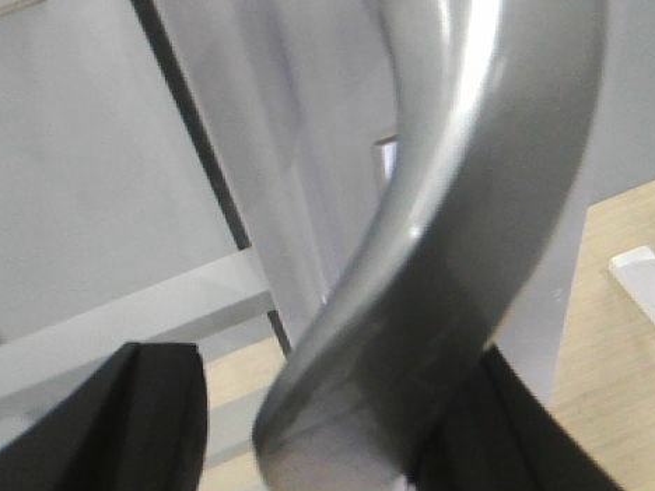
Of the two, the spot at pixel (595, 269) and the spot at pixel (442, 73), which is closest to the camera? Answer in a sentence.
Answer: The spot at pixel (442, 73) is closer.
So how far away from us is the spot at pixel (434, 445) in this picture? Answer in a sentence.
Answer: That's 0.090 m.
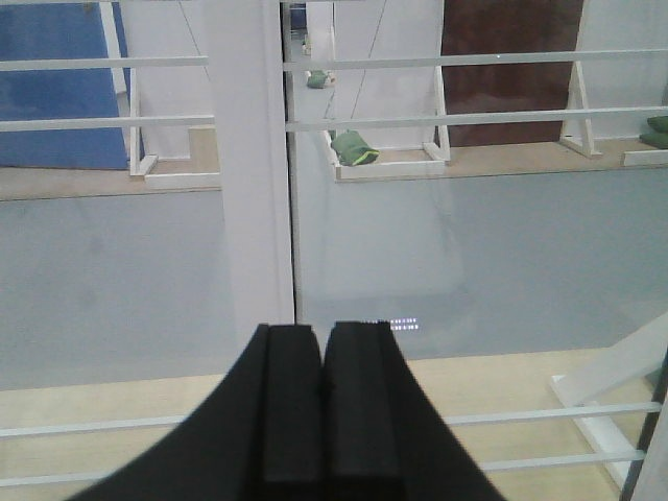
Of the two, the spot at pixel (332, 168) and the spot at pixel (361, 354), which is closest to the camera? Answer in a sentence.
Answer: The spot at pixel (361, 354) is closer.
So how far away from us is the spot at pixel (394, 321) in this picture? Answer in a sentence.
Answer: That's 0.698 m.
